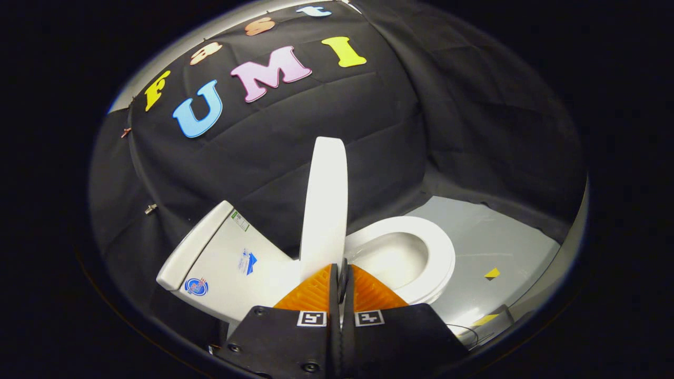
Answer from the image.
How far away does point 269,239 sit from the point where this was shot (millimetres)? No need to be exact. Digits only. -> 875
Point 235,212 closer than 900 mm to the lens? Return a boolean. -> True
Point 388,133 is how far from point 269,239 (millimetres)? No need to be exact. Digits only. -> 926
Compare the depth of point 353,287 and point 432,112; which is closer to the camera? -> point 353,287
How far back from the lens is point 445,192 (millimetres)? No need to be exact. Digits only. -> 1003
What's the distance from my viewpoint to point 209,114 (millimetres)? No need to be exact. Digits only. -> 542
